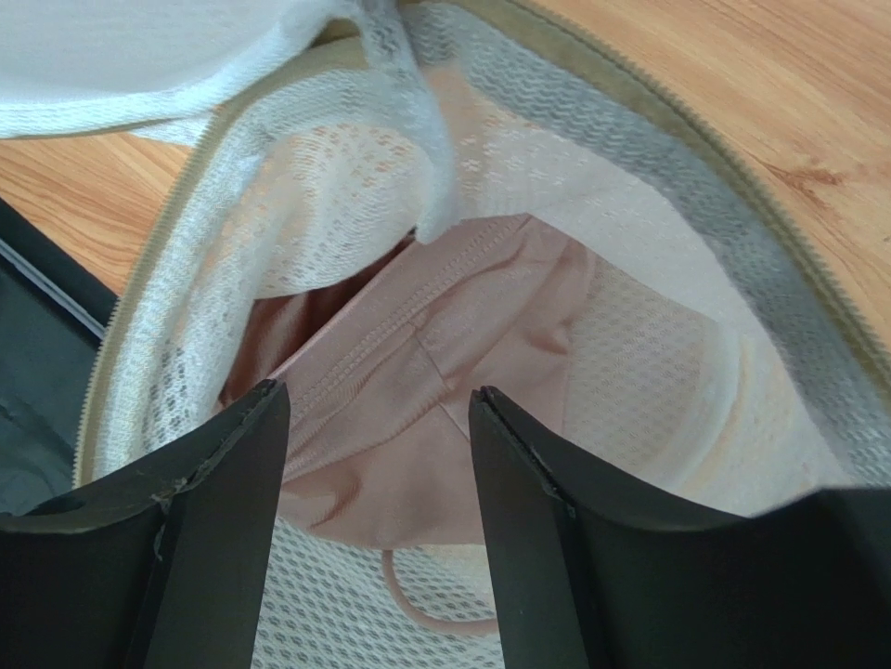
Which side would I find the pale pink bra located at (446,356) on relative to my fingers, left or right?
Hmm, right.
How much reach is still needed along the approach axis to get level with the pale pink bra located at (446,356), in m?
0.046 metres more.
